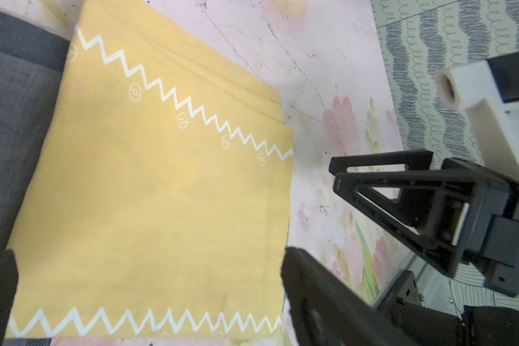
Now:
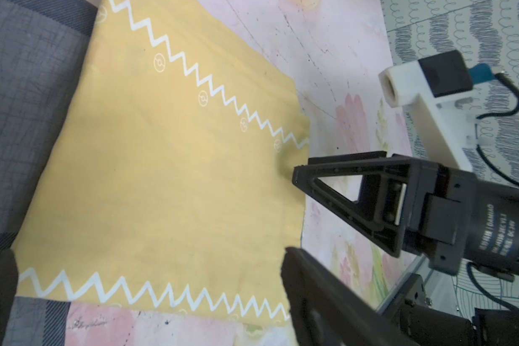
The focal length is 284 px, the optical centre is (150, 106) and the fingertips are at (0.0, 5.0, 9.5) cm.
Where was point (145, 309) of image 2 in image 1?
[127, 337]
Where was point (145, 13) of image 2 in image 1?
[118, 45]
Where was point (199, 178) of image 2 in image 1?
[181, 200]
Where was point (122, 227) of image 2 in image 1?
[100, 259]
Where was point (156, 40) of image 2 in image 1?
[131, 70]
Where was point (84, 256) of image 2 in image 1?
[61, 292]
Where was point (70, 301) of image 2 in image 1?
[49, 337]
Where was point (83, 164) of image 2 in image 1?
[58, 202]
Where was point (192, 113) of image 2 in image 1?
[171, 137]
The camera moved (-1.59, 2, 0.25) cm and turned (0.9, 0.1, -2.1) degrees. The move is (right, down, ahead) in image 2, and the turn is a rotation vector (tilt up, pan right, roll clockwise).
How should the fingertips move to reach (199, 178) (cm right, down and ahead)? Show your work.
Same point in image 1: (181, 200)
Lens distortion: small
Without the rotation = (181, 200) rotated by (-0.9, -0.1, 2.1) degrees = (177, 206)
Parallax in y = 206 - 178 = 28 px
Pixels from centre = 206 - 106 = 100 px
Depth = (focal length * move down - pixels from centre * move ahead) / parallax = (284 * 2 - 100 * 0.25) / 28 = (568 - 25) / 28 = 543 / 28 = 19.4 cm
Right of the camera ~ 3.4 cm
Down from the camera ~ 4.6 cm
From the fingertips = (right, down, depth) - fingertips = (3.4, 4.6, 19.4) - (0.0, 5.0, 9.5) = (3.4, -0.4, 9.9) cm
Between the fingers? no
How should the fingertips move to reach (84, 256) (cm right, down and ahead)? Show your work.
Same point in image 1: (61, 292)
Lens distortion: small
Without the rotation = (61, 292) rotated by (-0.9, -0.1, 2.1) degrees = (53, 295)
Parallax in y = 295 - 256 = 39 px
Pixels from centre = 295 - 106 = 189 px
Depth = (focal length * move down - pixels from centre * move ahead) / parallax = (284 * 2 - 189 * 0.25) / 39 = (568 - 47.25) / 39 = 520.75 / 39 = 13.4 cm
Right of the camera ~ -3.1 cm
Down from the camera ~ 6.6 cm
From the fingertips = (right, down, depth) - fingertips = (-3.1, 6.6, 13.4) - (0.0, 5.0, 9.5) = (-3.1, 1.6, 3.9) cm
Between the fingers? no
